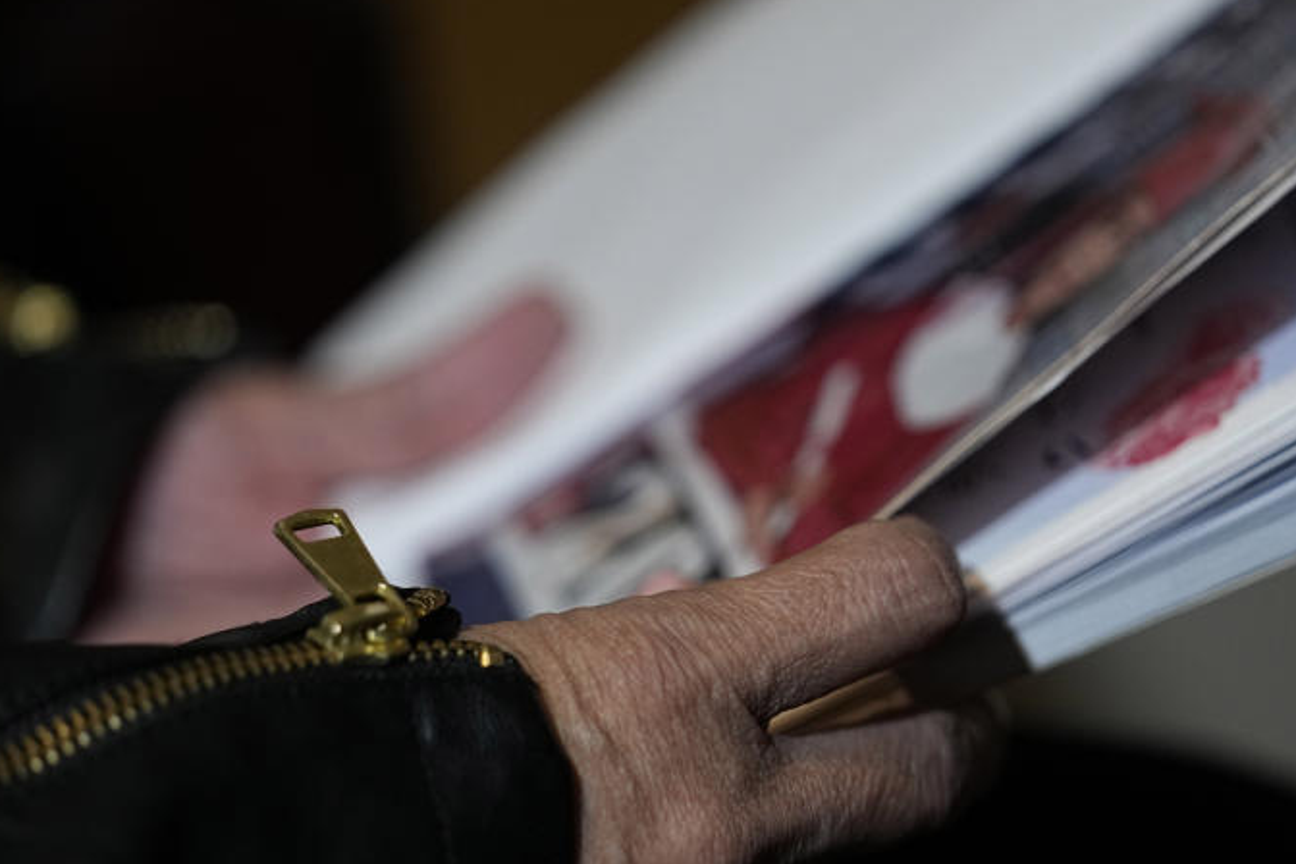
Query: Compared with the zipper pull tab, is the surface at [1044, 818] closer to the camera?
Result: No
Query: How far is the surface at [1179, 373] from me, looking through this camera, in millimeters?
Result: 601 mm
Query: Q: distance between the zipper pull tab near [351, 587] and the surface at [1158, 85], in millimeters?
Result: 323 mm
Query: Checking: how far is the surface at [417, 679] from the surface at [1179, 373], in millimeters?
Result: 194 mm
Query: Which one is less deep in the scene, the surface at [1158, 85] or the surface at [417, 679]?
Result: The surface at [417, 679]
